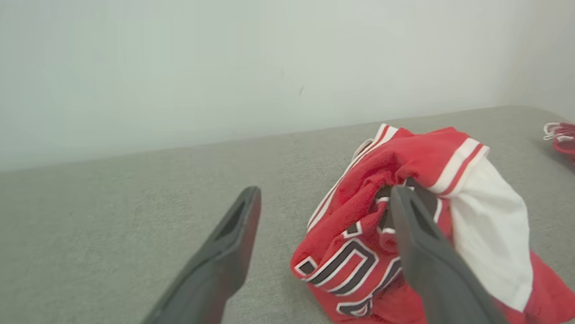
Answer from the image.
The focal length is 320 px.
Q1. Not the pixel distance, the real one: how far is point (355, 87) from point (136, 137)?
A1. around 39.4 centimetres

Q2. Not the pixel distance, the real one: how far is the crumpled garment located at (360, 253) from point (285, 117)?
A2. around 43.5 centimetres

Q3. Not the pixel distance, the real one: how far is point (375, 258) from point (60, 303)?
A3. around 22.4 centimetres

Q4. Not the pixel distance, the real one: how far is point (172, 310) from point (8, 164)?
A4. around 60.1 centimetres

